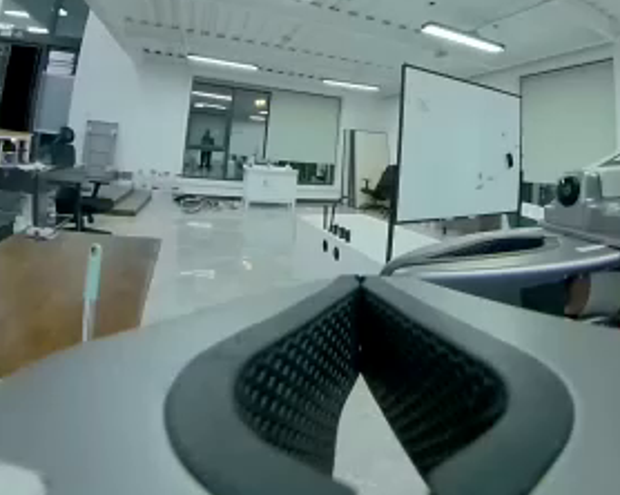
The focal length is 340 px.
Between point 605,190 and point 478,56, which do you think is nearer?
point 605,190

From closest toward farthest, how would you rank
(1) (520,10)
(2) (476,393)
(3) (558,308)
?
(2) (476,393)
(3) (558,308)
(1) (520,10)

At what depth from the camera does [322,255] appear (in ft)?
8.87

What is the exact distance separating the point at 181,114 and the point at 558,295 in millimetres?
5061

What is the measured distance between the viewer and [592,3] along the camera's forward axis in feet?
6.41

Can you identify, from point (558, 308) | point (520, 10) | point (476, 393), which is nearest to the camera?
point (476, 393)

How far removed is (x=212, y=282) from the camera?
9.648ft

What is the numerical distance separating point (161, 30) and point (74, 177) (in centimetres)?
252.8

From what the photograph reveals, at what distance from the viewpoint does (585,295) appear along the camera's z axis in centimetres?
12.0

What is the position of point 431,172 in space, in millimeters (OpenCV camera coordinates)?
(684, -393, 1790)

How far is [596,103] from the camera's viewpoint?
2952 millimetres

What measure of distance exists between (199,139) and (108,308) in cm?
402.9

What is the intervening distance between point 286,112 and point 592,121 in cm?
414.5

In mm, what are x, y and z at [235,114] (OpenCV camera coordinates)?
(-1088, -1779, 4407)

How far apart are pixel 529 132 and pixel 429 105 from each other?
328.8 centimetres

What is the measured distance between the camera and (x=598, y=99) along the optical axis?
290.5 cm

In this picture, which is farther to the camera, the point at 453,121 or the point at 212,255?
the point at 212,255

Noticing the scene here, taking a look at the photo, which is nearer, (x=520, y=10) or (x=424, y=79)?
(x=424, y=79)

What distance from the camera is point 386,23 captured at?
10.566 feet

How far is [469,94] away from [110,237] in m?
2.08

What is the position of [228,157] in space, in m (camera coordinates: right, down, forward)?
(-1.160, -1.203, 4.574)

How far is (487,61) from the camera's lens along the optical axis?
3.70 metres

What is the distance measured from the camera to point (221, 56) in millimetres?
3890
